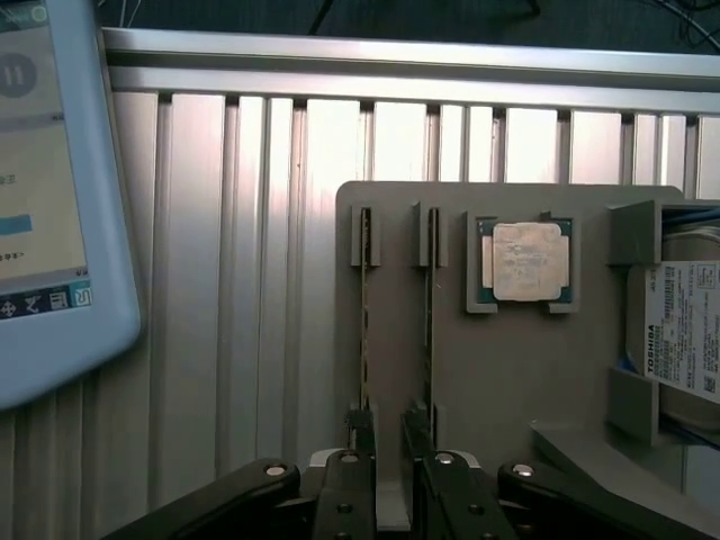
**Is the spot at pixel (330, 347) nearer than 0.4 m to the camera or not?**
Yep

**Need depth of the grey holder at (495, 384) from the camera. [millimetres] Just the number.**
258

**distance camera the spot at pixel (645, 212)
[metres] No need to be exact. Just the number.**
0.23

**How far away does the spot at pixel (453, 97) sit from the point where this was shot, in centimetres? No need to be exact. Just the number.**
27

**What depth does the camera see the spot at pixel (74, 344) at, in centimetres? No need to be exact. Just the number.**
22

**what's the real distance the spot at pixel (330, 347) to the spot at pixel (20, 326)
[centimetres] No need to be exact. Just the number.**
16

